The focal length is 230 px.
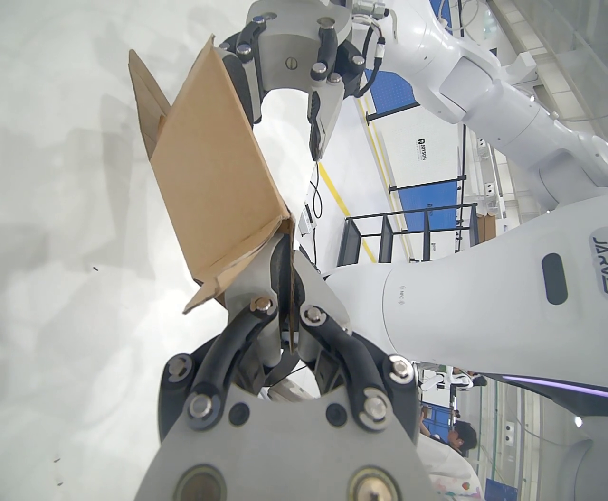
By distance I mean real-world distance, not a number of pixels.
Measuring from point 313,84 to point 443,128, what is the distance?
3795mm

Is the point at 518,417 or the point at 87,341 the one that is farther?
the point at 518,417

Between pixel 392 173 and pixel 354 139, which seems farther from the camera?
pixel 392 173

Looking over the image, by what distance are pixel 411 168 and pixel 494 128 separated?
3.797 meters

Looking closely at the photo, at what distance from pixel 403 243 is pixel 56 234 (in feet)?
14.989

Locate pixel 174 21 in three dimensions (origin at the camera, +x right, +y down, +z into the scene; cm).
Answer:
(-14.6, -29.3, 26.0)

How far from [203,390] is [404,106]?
366.9 cm

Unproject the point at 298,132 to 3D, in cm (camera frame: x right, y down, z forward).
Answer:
(1.8, -28.5, 52.5)

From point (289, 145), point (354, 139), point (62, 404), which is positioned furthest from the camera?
point (354, 139)

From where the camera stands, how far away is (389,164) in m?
3.629

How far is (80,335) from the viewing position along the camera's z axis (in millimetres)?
186

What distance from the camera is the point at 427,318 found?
406 mm

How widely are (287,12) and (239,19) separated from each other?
0.326 metres

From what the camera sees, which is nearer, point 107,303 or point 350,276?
point 107,303

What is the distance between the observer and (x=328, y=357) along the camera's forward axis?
78mm

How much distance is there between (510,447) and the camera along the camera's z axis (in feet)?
11.052

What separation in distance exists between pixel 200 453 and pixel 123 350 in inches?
8.81

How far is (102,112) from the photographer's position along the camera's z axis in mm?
203

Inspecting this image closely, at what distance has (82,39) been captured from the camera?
183 millimetres

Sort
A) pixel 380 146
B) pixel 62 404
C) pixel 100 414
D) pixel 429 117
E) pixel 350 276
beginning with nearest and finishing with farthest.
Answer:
pixel 62 404 → pixel 100 414 → pixel 350 276 → pixel 429 117 → pixel 380 146

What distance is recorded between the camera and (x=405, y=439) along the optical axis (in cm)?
5.1

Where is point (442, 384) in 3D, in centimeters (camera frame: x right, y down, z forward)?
(280.6, 240.1, 403.2)

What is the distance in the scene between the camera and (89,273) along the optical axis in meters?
0.194
